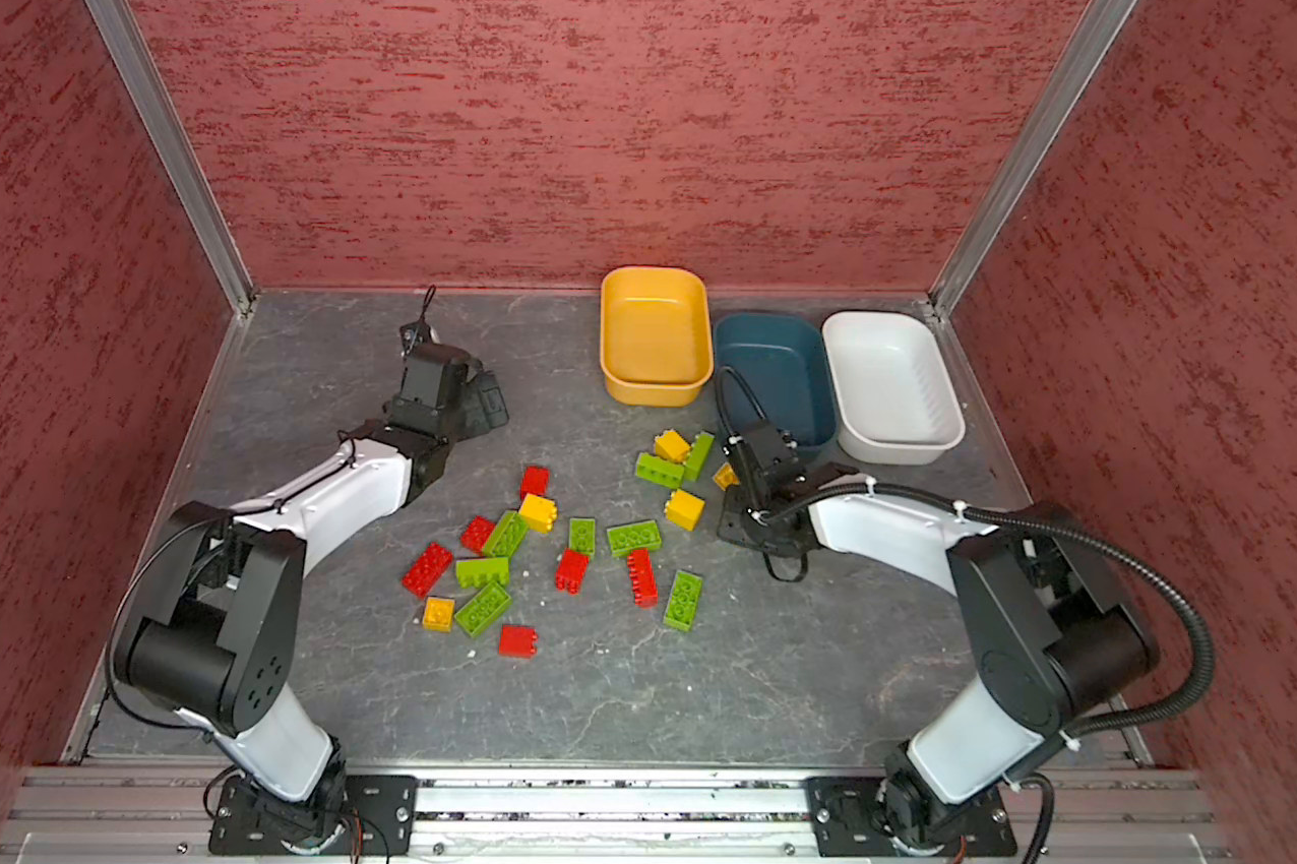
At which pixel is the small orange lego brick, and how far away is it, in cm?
(438, 615), 88.4 cm
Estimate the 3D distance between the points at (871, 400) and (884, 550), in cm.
47.7
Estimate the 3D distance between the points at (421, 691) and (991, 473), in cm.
83.3
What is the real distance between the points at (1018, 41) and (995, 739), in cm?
83.6
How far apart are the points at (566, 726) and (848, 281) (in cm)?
86.3
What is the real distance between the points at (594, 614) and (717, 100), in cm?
68.6
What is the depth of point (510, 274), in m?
1.253
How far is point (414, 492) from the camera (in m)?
0.687
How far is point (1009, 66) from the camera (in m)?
0.969
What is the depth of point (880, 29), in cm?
92.3
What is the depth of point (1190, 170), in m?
0.795
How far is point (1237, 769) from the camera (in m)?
0.734
